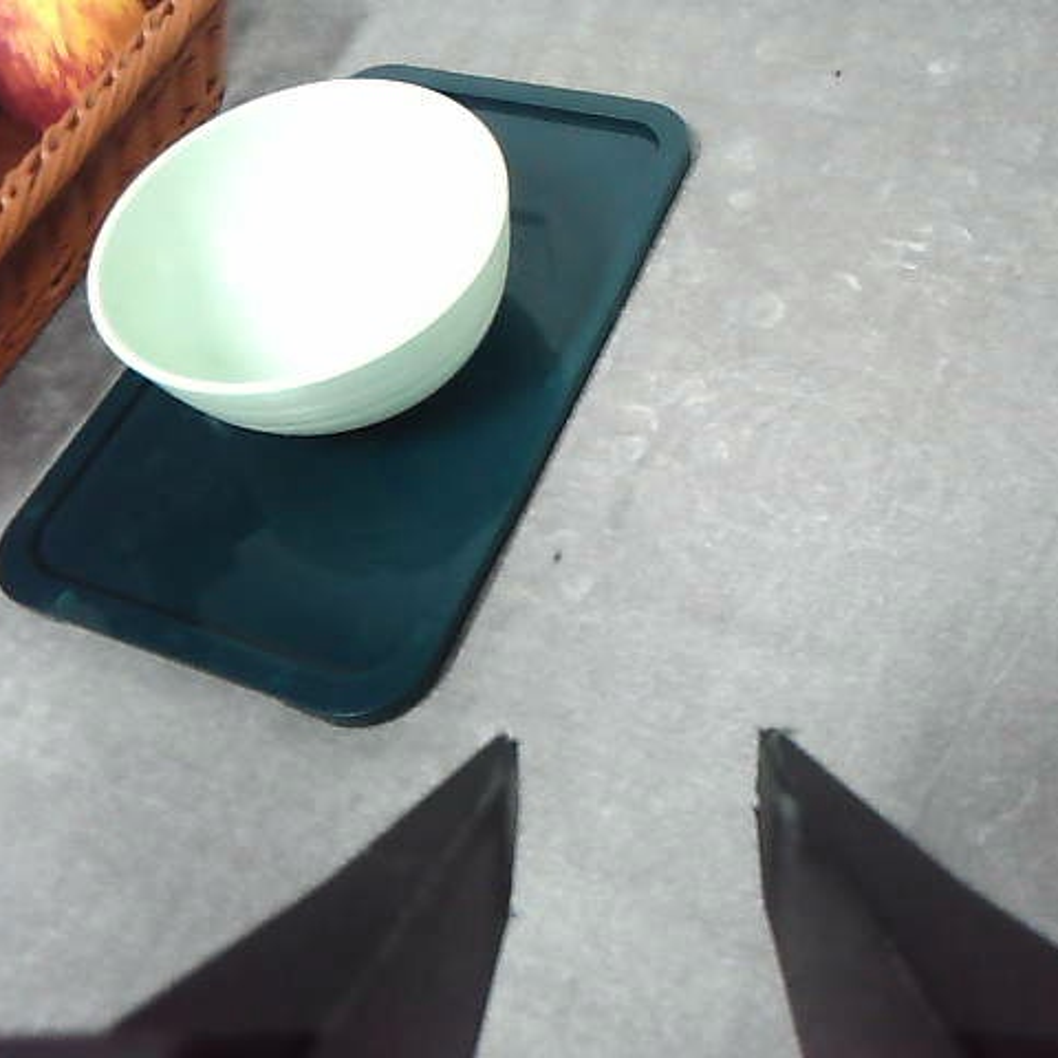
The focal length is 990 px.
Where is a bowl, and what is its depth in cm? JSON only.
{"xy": [298, 270], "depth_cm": 35.9}
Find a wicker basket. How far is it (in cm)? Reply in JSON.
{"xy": [9, 265], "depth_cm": 35.8}
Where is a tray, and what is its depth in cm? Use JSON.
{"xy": [309, 571], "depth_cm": 31.7}
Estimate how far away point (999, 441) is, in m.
0.314
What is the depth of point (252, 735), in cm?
29.7
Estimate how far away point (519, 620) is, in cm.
30.5
